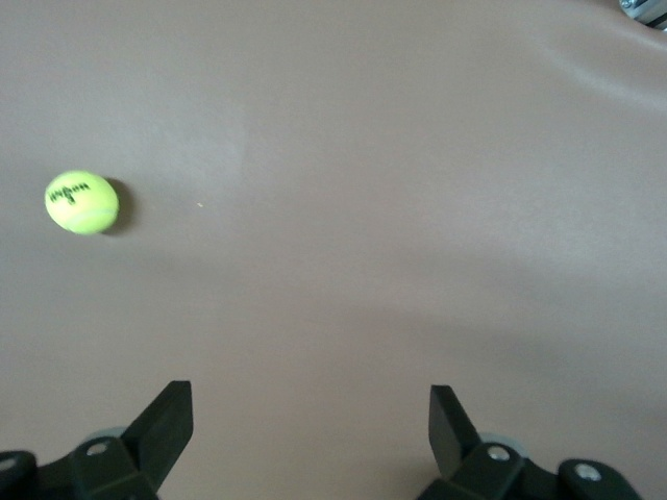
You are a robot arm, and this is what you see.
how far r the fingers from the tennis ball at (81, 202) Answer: Around 0.384 metres, I'd say.
